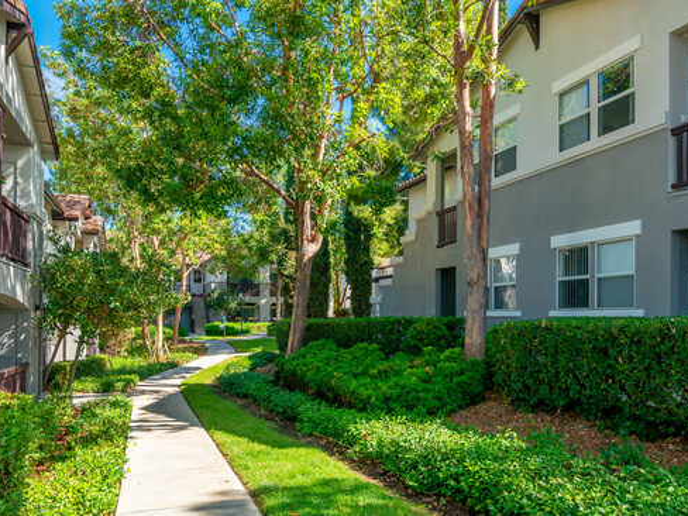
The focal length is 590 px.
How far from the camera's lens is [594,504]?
4838mm

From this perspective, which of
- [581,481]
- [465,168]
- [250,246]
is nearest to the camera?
[581,481]

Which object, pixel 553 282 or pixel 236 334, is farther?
pixel 236 334

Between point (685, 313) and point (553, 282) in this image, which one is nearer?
point (685, 313)

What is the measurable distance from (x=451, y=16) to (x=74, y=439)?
10.1 m

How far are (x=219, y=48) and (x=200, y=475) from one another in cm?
1028

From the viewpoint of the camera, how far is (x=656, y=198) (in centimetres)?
1015

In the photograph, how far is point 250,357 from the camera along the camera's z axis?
876 inches

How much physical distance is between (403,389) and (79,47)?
41.8ft

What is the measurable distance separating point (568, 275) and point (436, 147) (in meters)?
8.10

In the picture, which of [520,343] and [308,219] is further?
[308,219]

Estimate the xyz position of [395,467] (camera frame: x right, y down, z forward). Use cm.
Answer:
(63, 256, 716)

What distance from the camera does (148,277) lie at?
14.5m

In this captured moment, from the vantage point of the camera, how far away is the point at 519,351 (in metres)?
9.26

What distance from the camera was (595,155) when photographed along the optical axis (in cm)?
1175

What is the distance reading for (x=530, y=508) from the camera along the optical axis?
16.5ft

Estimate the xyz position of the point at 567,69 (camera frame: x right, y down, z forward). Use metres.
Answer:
(4.95, -4.17, 12.84)

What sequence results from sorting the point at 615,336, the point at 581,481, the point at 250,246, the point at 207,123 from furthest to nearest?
the point at 250,246, the point at 207,123, the point at 615,336, the point at 581,481

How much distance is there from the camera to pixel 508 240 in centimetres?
1466

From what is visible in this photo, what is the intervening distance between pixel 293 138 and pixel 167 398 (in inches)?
294

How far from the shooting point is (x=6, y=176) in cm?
1281

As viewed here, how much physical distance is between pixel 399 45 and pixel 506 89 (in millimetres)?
2934

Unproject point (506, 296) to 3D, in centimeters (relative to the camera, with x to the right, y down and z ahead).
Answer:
(415, 99, 1481)
